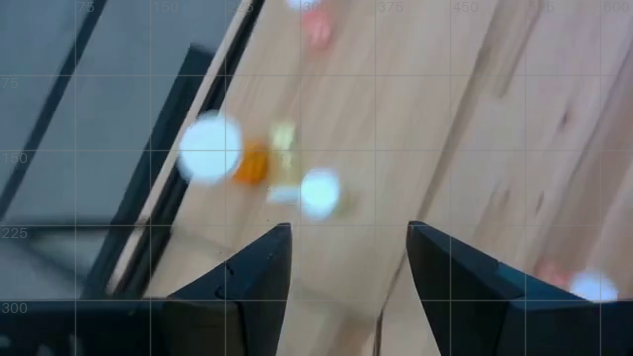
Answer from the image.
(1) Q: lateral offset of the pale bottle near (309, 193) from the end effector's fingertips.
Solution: 1.7 centimetres to the left
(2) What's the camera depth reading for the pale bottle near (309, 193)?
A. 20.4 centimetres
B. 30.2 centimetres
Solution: A. 20.4 centimetres
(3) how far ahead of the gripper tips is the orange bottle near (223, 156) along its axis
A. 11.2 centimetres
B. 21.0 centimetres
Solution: A. 11.2 centimetres
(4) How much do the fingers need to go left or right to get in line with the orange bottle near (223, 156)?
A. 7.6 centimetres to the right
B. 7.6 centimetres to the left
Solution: B. 7.6 centimetres to the left
